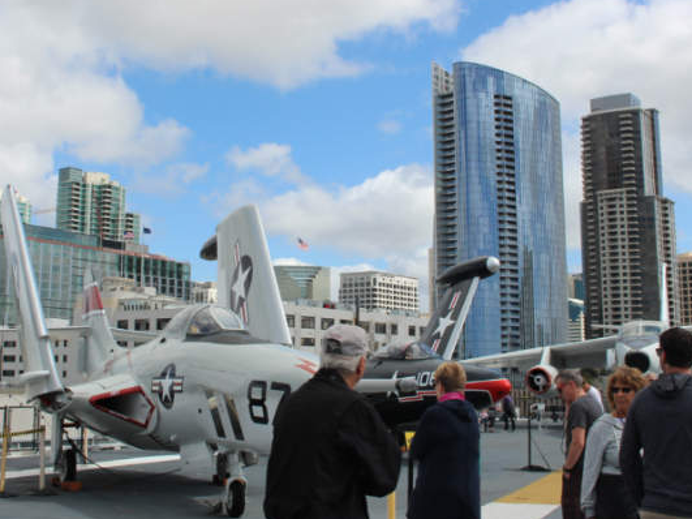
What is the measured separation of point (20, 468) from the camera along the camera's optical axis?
1430 cm

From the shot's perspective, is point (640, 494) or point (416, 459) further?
point (416, 459)

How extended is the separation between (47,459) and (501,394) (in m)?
10.7

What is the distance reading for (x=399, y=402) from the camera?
1213cm

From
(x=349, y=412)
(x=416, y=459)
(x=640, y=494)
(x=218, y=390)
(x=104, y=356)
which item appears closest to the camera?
(x=349, y=412)

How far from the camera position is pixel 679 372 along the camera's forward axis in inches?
146

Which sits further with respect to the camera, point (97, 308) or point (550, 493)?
point (97, 308)

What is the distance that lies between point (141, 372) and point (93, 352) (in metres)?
4.83

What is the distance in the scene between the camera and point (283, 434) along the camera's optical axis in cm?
284

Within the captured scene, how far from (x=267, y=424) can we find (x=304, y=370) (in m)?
0.71

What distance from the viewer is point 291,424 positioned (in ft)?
9.28

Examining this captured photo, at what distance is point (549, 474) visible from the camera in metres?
12.7

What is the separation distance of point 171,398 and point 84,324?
700cm

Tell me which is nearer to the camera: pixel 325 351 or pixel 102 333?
pixel 325 351

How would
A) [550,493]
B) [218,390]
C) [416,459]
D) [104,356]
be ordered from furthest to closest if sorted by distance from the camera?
[104,356], [550,493], [218,390], [416,459]

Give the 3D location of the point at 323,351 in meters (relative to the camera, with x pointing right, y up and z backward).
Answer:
(-0.10, -0.41, -3.04)

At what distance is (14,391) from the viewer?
2163 inches

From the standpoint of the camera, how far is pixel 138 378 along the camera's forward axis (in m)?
10.4

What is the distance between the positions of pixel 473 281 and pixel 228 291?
687 cm

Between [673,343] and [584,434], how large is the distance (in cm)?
181

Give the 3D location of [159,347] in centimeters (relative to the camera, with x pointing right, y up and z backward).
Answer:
(-283, -134, -1037)

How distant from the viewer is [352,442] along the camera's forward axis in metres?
2.73

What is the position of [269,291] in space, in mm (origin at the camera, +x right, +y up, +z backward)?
(-1591, -669, -14078)
